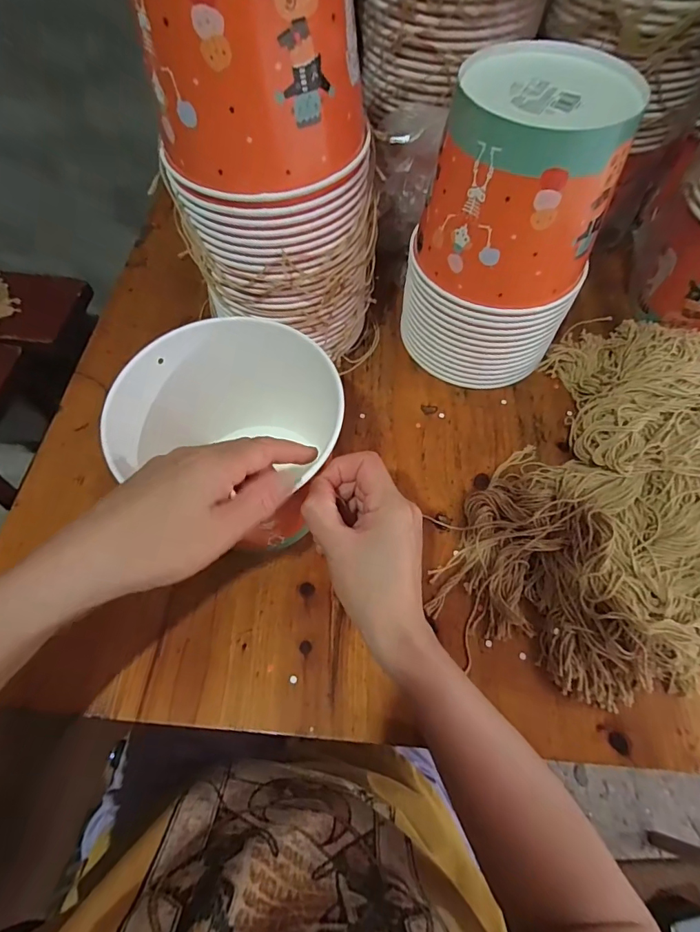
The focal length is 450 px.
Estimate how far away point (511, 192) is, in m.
0.338
